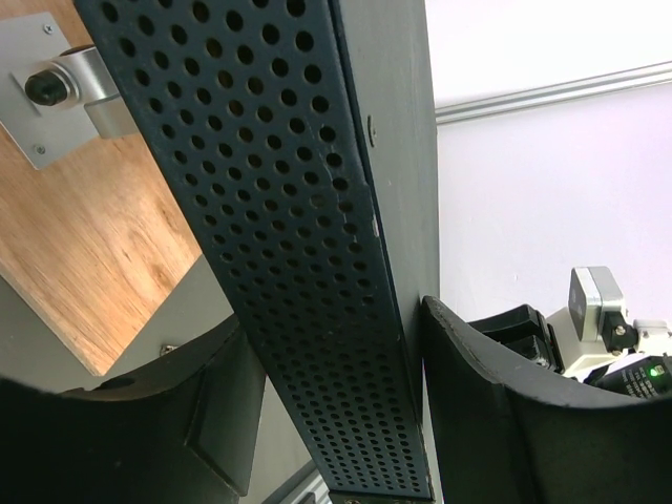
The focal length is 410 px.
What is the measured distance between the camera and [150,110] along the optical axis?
0.073m

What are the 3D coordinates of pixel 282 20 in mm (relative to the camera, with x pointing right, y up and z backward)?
(-9, 35, -60)

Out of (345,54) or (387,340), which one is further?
(387,340)

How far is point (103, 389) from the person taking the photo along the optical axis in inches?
2.74

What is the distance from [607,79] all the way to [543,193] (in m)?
0.256

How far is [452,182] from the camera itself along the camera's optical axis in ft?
2.997

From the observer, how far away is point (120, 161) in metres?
0.397

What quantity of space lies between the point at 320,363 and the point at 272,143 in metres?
0.063

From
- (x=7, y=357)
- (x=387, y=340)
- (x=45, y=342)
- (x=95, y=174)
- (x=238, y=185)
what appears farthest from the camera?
(x=95, y=174)

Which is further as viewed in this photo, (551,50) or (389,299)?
(551,50)

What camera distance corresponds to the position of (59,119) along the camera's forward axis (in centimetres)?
34.0

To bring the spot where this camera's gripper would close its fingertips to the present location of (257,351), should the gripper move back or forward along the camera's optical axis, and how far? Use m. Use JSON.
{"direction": "back", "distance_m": 0.036}

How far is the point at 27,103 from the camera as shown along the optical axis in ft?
1.040

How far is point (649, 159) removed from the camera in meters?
0.796

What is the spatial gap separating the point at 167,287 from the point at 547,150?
2.579 ft

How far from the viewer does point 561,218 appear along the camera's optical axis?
0.835 m

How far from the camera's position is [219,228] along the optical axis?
88mm

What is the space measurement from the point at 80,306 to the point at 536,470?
38.0 cm

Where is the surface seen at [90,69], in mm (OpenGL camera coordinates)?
(-185, 135, -299)

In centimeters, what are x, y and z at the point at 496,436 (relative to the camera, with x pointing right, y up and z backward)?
(2.7, -3.2, -7.0)

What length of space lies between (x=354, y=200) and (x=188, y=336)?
457mm

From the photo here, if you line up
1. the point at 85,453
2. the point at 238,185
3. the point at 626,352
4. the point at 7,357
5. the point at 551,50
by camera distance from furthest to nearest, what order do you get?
1. the point at 551,50
2. the point at 7,357
3. the point at 626,352
4. the point at 238,185
5. the point at 85,453

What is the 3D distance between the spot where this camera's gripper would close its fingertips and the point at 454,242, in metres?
0.791

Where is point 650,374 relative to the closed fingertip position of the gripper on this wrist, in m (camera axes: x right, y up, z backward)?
(0.224, -0.069, -0.146)

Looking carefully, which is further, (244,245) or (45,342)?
(45,342)

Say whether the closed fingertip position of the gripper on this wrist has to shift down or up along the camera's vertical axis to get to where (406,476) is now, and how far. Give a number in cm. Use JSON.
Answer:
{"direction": "down", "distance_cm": 6.0}

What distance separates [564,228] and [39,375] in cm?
87.3
